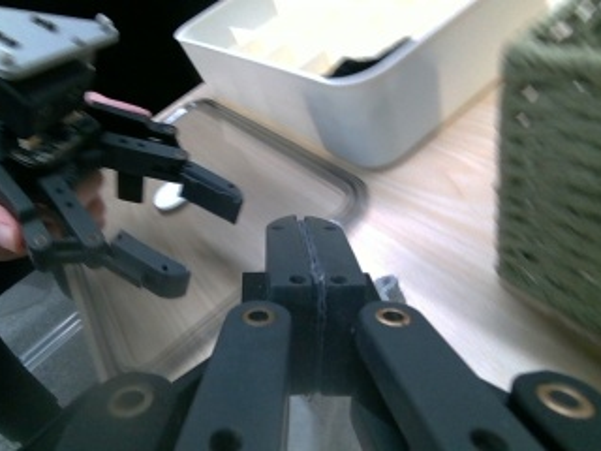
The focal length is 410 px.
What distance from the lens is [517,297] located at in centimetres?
19.8

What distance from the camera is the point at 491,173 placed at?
0.833ft

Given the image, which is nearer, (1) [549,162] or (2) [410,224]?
(1) [549,162]

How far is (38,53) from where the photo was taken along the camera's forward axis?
0.577 ft

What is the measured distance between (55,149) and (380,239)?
18.6 cm

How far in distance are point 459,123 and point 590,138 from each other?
0.174 metres

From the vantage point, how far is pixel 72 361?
3.722 ft

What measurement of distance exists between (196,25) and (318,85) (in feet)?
0.844

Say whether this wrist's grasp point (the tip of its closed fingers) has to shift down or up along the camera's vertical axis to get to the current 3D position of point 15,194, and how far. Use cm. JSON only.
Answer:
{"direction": "up", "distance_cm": 2.1}

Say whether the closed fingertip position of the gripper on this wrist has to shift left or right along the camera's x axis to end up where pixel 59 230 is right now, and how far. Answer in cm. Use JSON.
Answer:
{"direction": "left", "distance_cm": 11.8}

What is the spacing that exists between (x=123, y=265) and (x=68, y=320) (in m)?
1.298

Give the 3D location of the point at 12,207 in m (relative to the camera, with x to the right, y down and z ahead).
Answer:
(-0.134, -0.008, 0.177)

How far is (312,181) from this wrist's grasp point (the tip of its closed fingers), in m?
0.192

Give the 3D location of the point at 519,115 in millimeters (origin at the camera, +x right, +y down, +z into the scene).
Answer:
(70, -36, 138)

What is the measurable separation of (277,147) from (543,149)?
0.232 m

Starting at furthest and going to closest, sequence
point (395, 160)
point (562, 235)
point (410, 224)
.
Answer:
1. point (395, 160)
2. point (410, 224)
3. point (562, 235)

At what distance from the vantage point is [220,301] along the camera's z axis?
0.828 feet

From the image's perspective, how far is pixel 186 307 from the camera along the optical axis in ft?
0.846

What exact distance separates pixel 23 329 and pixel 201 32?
1335mm

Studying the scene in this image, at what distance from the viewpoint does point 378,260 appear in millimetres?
238

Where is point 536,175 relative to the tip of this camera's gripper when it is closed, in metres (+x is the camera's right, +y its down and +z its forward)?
(0.083, -0.023, 0.037)

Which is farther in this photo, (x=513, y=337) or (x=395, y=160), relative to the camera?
(x=395, y=160)

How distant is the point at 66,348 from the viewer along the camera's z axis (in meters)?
1.179

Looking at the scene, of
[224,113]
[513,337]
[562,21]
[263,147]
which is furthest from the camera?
[224,113]

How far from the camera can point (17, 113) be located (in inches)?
7.13

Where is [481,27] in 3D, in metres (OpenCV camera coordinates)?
(0.113, -0.124, 0.264)

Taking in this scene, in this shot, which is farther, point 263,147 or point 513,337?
point 263,147
